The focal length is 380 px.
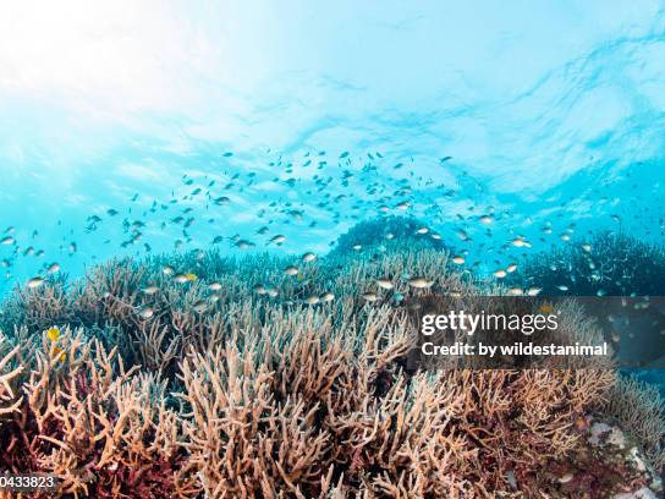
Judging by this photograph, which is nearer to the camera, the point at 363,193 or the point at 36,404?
the point at 36,404

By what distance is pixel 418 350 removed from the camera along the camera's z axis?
5.13m

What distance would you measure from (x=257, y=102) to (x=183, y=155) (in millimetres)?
11181

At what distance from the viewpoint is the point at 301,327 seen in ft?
11.6

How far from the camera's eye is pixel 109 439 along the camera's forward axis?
2661 millimetres

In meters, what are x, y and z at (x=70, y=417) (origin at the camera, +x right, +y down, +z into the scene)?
(-2.04, 1.31, 3.00)

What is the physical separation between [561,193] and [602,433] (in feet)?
126

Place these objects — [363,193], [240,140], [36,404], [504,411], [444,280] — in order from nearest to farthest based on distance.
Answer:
[36,404] < [504,411] < [444,280] < [240,140] < [363,193]

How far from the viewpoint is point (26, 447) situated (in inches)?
113

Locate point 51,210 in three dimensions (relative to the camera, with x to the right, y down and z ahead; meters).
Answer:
(-38.73, -5.34, 53.17)

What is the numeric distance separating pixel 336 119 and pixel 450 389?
1093 inches

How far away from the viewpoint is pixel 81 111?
33.1 m

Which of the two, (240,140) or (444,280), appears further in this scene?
(240,140)

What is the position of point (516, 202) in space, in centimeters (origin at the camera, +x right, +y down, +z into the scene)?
(1894, -485, 3856)

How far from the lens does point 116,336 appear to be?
584 centimetres

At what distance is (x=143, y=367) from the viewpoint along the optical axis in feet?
16.3

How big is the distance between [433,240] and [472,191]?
20070 mm

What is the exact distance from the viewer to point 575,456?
15.5ft

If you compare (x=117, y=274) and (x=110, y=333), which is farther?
(x=117, y=274)

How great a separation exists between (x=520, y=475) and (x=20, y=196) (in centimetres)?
6343

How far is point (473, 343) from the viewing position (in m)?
4.83

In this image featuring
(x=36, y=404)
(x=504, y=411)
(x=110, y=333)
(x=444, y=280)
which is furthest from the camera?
(x=444, y=280)

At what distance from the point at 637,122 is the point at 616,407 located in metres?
32.5
